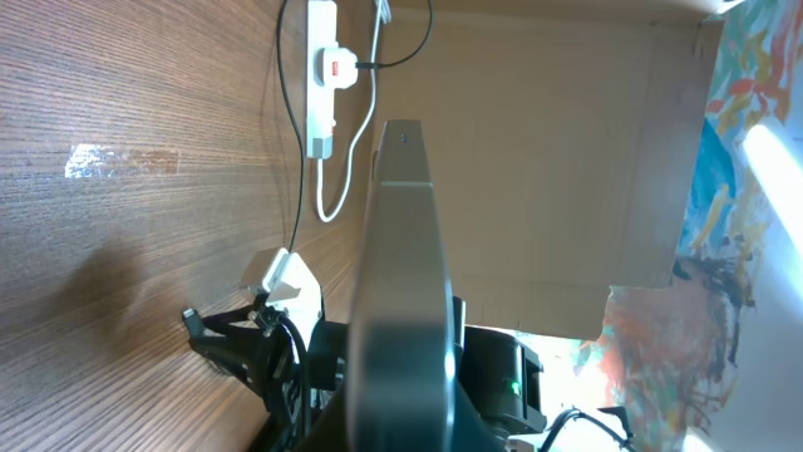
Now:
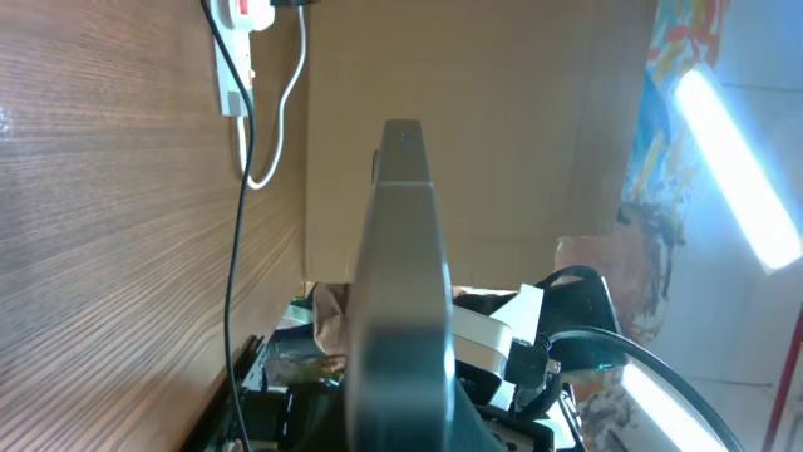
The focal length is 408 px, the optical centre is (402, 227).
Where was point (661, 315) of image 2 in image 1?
[729, 382]
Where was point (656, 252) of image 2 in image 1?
[721, 312]
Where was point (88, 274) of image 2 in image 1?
[205, 281]
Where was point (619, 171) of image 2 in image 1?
[674, 223]
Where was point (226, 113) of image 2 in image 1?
[310, 155]
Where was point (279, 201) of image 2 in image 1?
[341, 234]
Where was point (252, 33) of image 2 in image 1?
[337, 89]
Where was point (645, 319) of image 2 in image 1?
[709, 385]
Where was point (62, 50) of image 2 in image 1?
[212, 108]
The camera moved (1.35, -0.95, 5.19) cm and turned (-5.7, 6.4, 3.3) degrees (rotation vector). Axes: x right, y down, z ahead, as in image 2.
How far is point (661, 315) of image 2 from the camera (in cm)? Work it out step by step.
Match in image 1: (729, 382)
Lens distortion: small
Without the rotation = (729, 382) rotated by (5.7, -6.4, -3.3) degrees = (659, 312)
Parallax in y = 312 − 315 = -3 px, too small to triangulate
Estimated depth ≈ 279.8 cm
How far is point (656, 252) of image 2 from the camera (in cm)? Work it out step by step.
Match in image 1: (721, 312)
Lens distortion: small
Without the rotation = (721, 312) rotated by (5.7, -6.4, -3.3) degrees = (653, 250)
Parallax in x = 653 − 656 = -3 px, too small to triangulate
Estimated depth ≈ 271.5 cm
